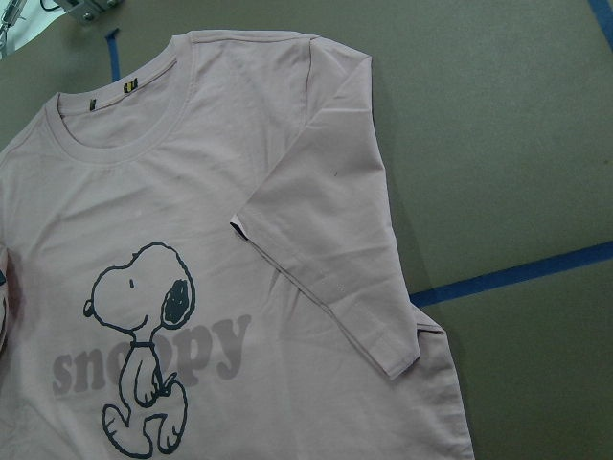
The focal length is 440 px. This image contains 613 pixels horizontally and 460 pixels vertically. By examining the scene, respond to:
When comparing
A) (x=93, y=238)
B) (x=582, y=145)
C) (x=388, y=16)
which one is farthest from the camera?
(x=93, y=238)

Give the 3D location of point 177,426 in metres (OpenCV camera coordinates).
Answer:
(-0.101, 0.154, 0.344)

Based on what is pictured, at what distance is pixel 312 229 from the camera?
1.093 ft

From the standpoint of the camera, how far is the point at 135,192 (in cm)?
41.0

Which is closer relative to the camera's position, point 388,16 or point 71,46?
point 388,16

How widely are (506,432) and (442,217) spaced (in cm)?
13.8

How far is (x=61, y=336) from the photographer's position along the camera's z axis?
40.9 cm

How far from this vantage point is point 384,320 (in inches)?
11.44

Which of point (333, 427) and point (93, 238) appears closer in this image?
point (333, 427)

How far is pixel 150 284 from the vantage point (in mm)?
383

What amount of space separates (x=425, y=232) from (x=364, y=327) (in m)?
0.077

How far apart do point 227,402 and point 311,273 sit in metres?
0.117

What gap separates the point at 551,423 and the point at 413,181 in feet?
0.561

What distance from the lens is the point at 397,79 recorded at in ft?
1.099

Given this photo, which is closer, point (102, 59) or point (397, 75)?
point (397, 75)

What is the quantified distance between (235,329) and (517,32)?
0.974 ft

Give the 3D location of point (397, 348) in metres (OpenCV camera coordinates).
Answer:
(0.057, 0.077, 0.285)

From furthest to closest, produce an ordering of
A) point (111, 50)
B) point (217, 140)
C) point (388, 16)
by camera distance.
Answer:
point (111, 50) > point (217, 140) > point (388, 16)

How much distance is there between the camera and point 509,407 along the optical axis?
0.868 feet

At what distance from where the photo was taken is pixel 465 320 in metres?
0.284

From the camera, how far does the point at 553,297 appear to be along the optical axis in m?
0.267

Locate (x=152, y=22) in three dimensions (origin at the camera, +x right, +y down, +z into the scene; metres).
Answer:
(-0.157, -0.208, 0.447)

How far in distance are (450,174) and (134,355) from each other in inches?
11.50
